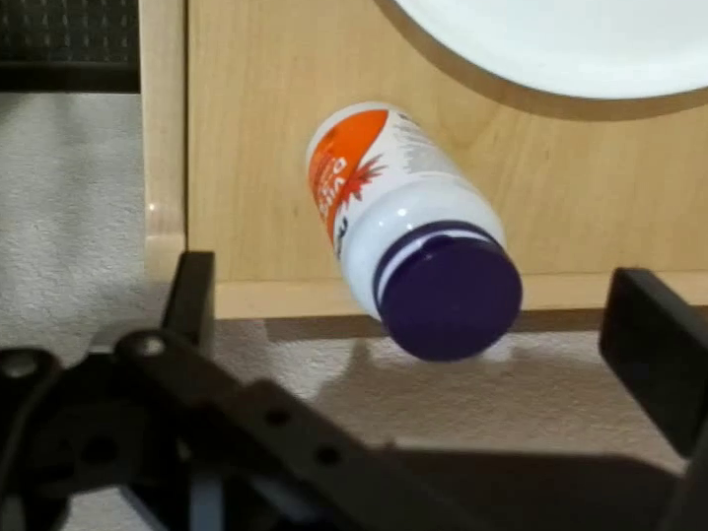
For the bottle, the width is 49 millimetres.
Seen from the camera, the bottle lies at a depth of 211 millimetres.
